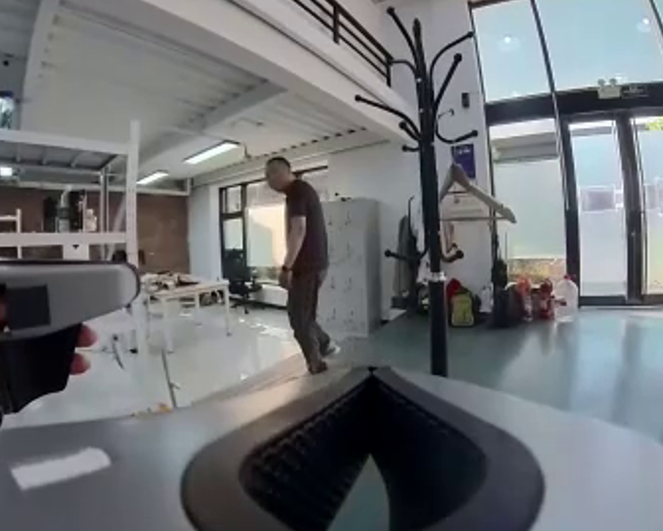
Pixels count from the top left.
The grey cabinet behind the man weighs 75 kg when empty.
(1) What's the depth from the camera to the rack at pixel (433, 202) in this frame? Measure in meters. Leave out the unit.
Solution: 0.73
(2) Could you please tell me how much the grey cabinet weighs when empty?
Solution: The grey cabinet weighs 75 kg when empty.
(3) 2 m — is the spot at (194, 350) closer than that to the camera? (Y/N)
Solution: N
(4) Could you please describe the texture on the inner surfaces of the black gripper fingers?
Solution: The inner surfaces have a ridged, bumpy texture.
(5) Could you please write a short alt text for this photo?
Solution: A man in dark clothes walks through a bright workspace behind a black coat stand.
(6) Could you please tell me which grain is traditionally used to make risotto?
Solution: Short-grain rice, such as Arborio
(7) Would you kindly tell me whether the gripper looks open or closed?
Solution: Closed, with the tips meeting
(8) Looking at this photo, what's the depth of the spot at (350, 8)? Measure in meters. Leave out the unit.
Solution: 2.91
